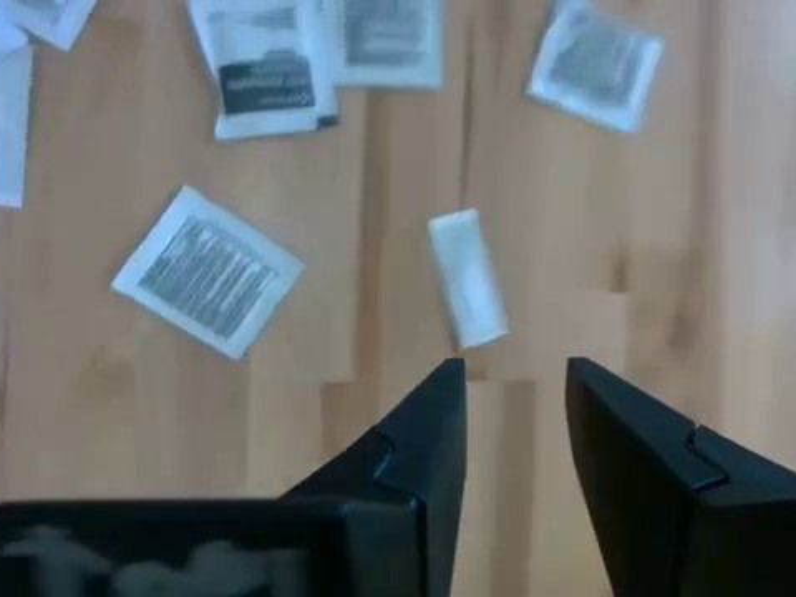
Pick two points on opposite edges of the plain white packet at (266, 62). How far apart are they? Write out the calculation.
Physical span ≈ 4.6 cm
Edge pixels: (211, 72), (324, 53)
Span in pixels = √((324 - 211)² + (72 - 53)²) = 115 px
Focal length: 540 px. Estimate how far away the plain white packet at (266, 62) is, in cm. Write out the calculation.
Distance from the camera = focal length × physical span / span in pixels = 540 × 4.6 / 115 = 21.6 cm
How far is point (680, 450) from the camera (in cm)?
6.9
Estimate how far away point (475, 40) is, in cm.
24.3
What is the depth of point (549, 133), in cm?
25.4
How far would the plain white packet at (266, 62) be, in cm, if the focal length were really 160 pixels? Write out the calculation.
Distance from the camera = focal length × physical span / span in pixels = 160 × 4.6 / 115 = 6.4 cm
